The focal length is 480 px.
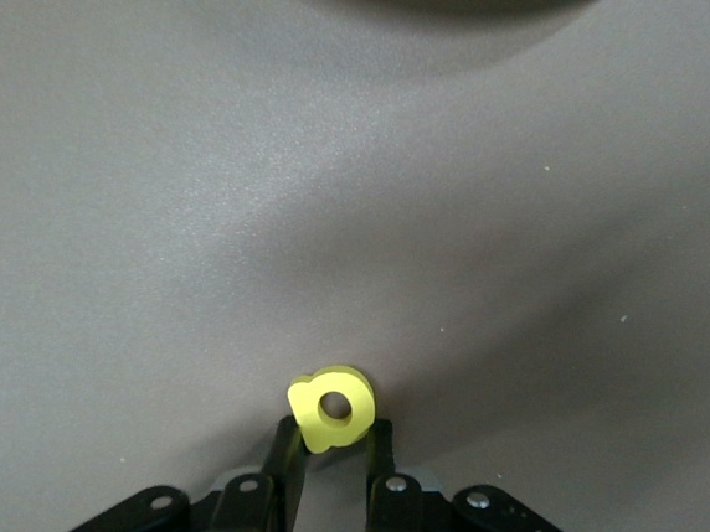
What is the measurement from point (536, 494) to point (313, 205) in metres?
0.12

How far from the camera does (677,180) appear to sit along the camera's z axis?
0.14m

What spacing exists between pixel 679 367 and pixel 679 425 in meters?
0.02

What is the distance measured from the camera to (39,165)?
151 mm

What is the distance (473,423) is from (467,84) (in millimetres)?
107

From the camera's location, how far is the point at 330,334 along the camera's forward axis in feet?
0.51

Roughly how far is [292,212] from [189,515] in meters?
0.09

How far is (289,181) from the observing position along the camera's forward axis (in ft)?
0.49

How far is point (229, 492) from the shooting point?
0.378 feet

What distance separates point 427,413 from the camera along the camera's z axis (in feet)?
0.51

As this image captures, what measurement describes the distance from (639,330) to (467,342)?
2.17 inches

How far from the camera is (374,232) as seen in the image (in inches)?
5.91

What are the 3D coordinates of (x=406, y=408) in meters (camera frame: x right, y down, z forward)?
(0.017, 0.046, 0.156)

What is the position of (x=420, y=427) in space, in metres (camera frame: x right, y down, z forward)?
(0.021, 0.053, 0.156)

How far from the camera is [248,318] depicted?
0.15 meters

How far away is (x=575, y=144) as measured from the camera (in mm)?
145

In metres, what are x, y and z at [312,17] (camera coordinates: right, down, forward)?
(-0.013, -0.075, 0.144)

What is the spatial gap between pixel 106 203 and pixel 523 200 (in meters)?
0.13
